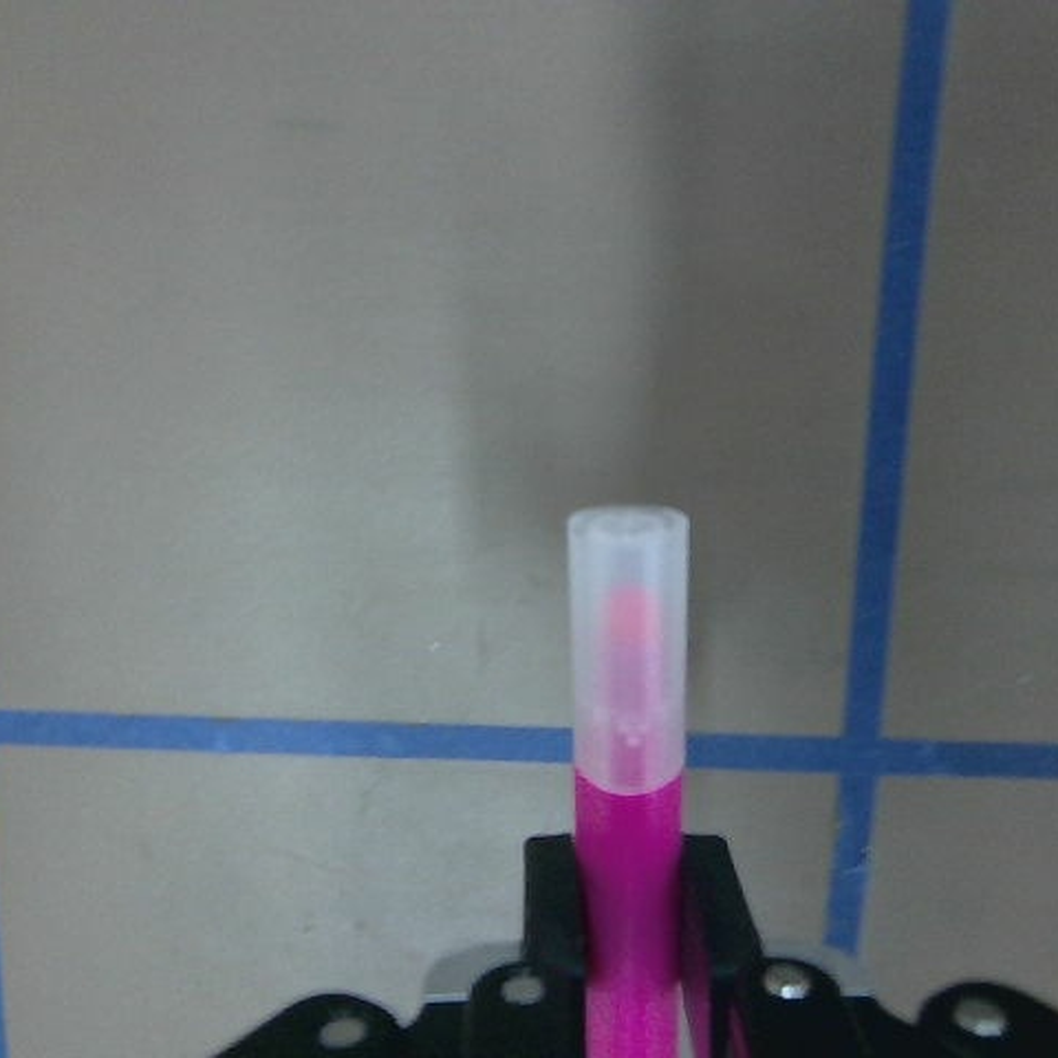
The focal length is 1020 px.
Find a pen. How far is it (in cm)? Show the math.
Location: (624, 549)
Endpoints: (576, 782), (679, 782)
Apparent size = 679 - 576 = 103 px
Real size ≈ 1.5 cm
Depth = focal length * real size / apparent size = 1020 * 1.5 / 103 = 14.9 cm
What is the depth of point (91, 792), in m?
0.283
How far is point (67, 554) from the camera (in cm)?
27.0
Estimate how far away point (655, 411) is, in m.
0.256
